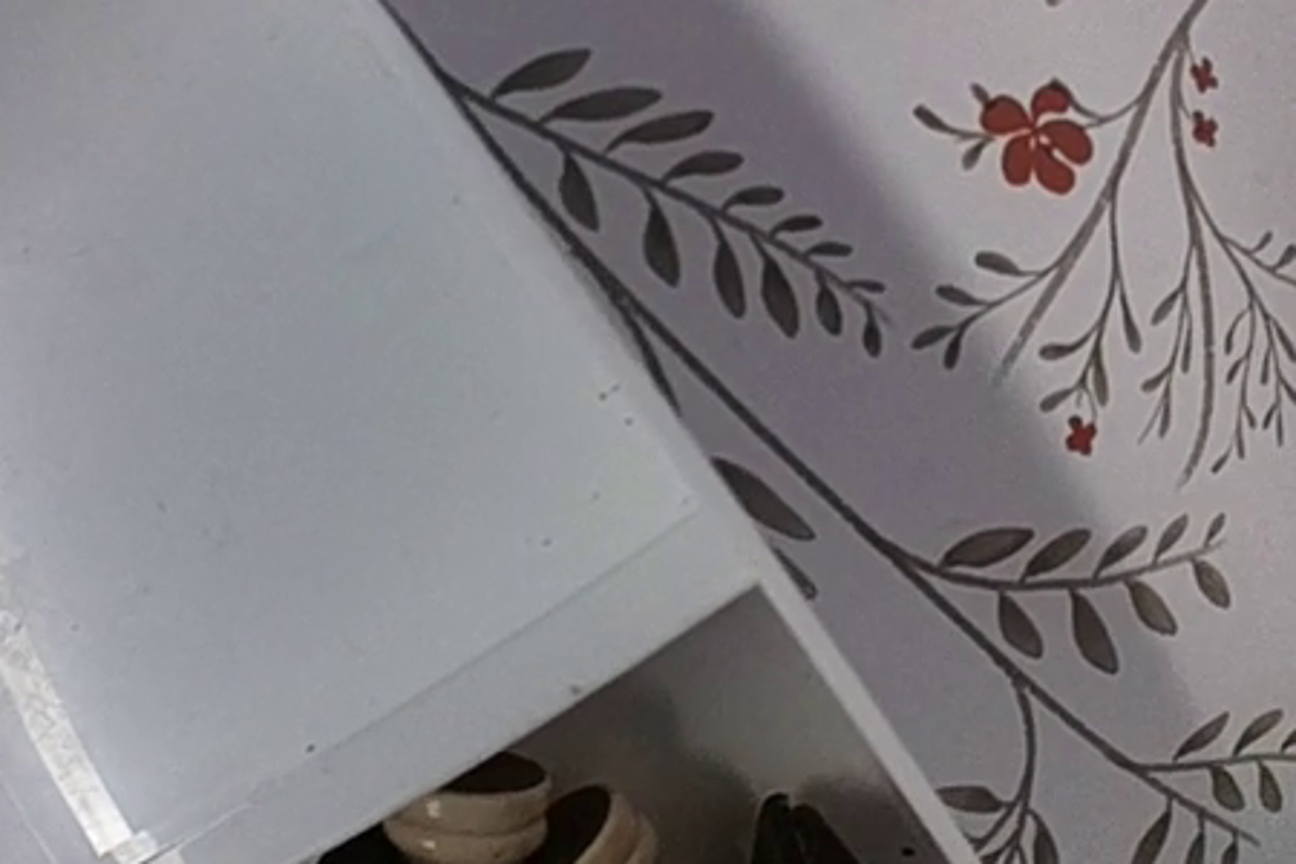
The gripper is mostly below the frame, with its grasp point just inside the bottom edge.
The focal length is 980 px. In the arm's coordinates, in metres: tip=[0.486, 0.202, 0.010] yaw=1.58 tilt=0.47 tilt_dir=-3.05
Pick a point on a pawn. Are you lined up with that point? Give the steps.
Pawn: pixel (468, 833)
Going straight down, the gripper lands at: (579, 856)
Gap right in the picture ≈ -0.010 m
Gap up in the picture ≈ 0.010 m
Picture right, in the arm's axes = (cos(yaw), sin(yaw)) = (cos(1.58), sin(1.58)) = (-0.009, 1.000)
Picture up, in the arm's axes = (-sin(yaw), cos(yaw)) = (-1.000, -0.009)
Move = gap right * picture right + gap up * picture up = -0.010 * (-0.009, 1.000) + 0.010 * (-1.000, -0.009) = (-0.010, -0.010) m
Goal = tip + move = (0.486, 0.202) + (-0.010, -0.010) = (0.476, 0.192) m
Distance to move = sqrt((-0.010)^2 + (-0.010)^2) = 0.014 m
Lined up (within 0.02 m)? 0.014 < 0.02, so yes
